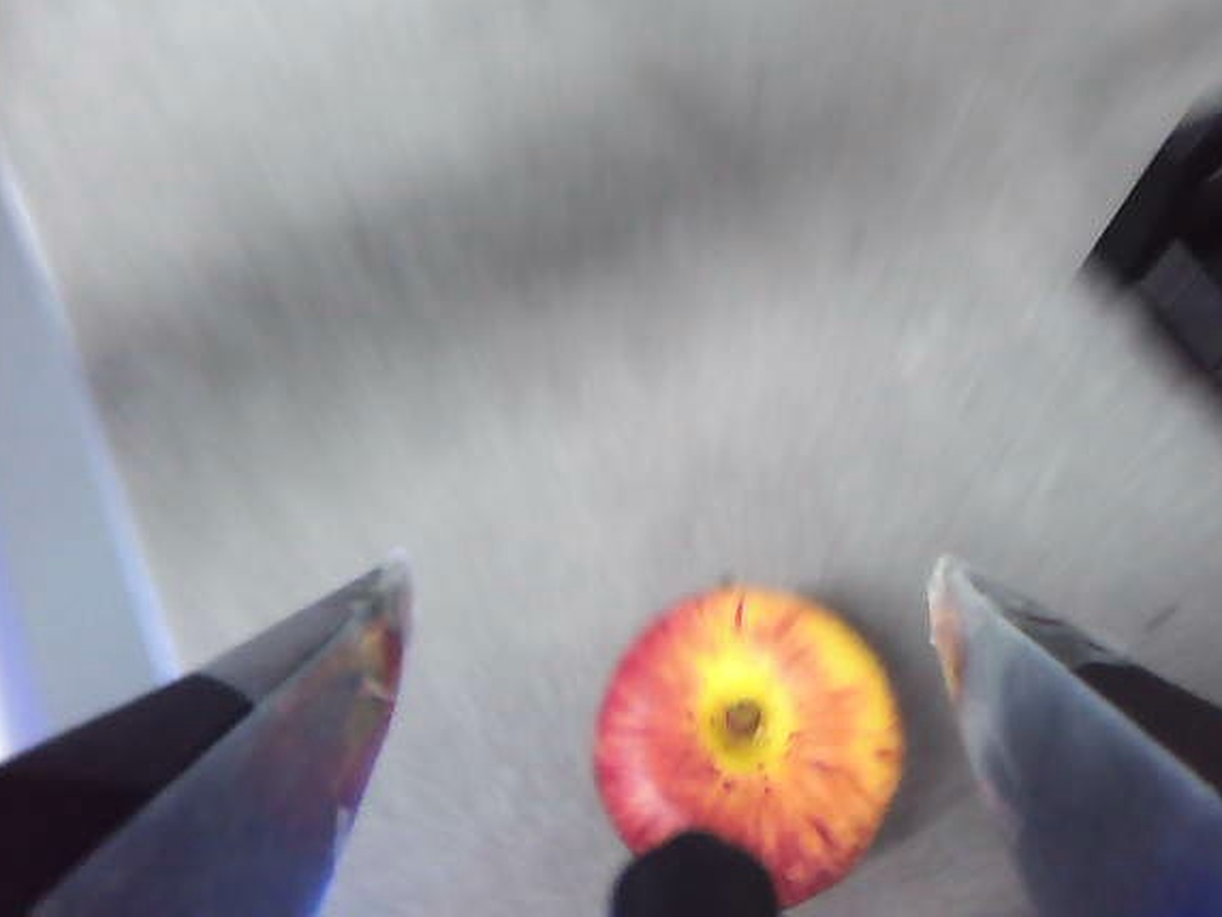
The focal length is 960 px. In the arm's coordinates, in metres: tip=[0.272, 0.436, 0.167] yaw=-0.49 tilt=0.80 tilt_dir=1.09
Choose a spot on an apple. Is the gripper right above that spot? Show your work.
Apple: at (750, 715)
Where the gripper would land: (677, 680)
Gap right in the image ≈ 0.016 m
Gap up in the image ≈ -0.007 m
Image right, in the arm's axes = (cos(yaw), sin(yaw)) = (cos(-0.49), sin(-0.49)) = (0.882, -0.471)
Image up, in the arm's axes = (-sin(yaw), cos(yaw)) = (0.471, 0.882)
Move = gap right × image right + gap up × image up = 0.016 × (0.882, -0.471) + (-0.007) × (0.471, 0.882) = (0.011, -0.014) m
New position = tip + move = (0.272, 0.436) + (0.011, -0.014) = (0.283, 0.422) m
Distance to move = √(0.011² + (-0.014)²) = 0.018 m
Lined up (within 0.02 m)? 0.018 < 0.02, so yes
